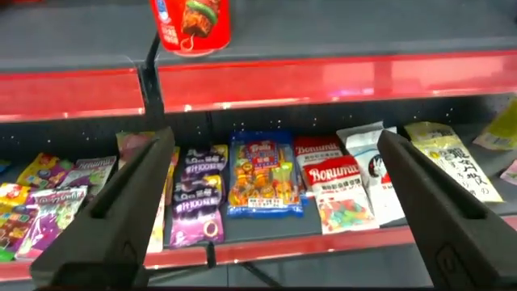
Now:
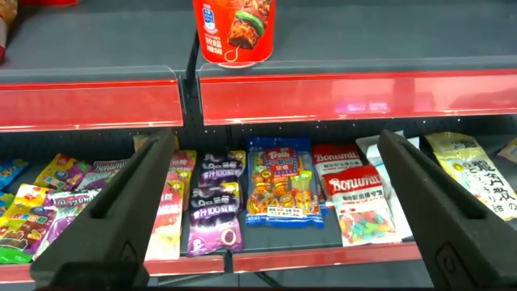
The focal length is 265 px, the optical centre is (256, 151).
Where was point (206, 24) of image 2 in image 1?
[160, 14]
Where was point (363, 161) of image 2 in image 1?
[343, 151]
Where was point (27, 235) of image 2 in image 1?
[8, 233]
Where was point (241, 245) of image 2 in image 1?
[223, 236]
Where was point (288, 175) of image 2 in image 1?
[269, 166]
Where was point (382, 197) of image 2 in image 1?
[360, 186]
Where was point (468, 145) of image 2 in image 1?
[444, 134]
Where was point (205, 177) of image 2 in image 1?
[188, 171]
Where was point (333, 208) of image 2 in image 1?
[313, 197]
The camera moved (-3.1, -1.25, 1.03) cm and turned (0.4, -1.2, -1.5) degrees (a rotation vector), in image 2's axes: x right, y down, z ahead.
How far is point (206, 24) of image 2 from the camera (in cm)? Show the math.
Match in image 1: (160, 14)
Lens distortion: small
Without the rotation = (160, 14) rotated by (-0.4, 1.2, 1.5) degrees = (170, 15)
Disparity in x = 170 − 206 = -36 px
Pixels from centre = 170 − 256 = -86 px
Depth = (focal length × move right − pixels from centre × move ahead) / disparity = (265 × (-3.1) − (-86) × 1.03) / (-36) = (-821.5 − (-88.58)) / (-36) = -732.92 / (-36) = 20.4 cm
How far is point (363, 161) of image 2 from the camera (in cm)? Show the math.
Match in image 1: (343, 151)
Lens distortion: small
Without the rotation = (343, 151) rotated by (-0.4, 1.2, 1.5) degrees = (349, 155)
Disparity in x = 349 − 363 = -14 px
Pixels from centre = 349 − 256 = 93 px
Depth = (focal length × move right − pixels from centre × move ahead) / disparity = (265 × (-3.1) − 93 × 1.03) / (-14) = (-821.5 − 95.79) / (-14) = -917.29 / (-14) = 65.5 cm
